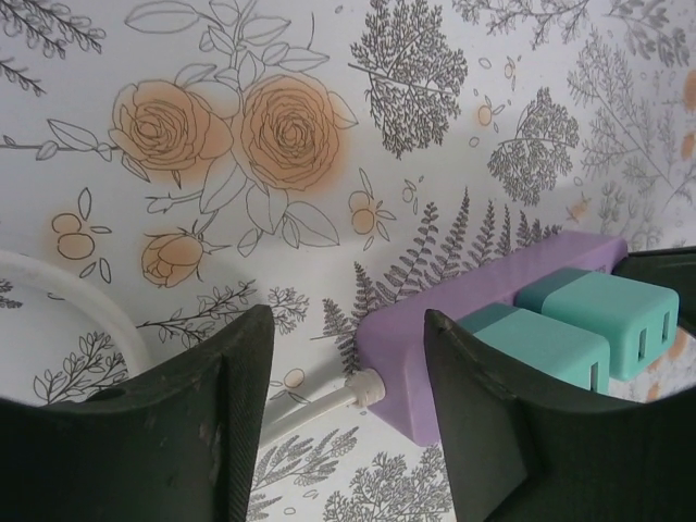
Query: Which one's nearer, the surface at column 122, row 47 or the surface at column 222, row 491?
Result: surface at column 222, row 491
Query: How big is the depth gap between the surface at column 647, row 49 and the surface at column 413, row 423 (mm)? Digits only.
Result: 104
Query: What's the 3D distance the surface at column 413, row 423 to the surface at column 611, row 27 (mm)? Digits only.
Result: 243
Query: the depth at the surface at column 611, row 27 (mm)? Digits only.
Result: 238
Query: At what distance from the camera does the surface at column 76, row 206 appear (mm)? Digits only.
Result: 118
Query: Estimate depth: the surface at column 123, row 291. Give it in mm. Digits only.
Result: 128
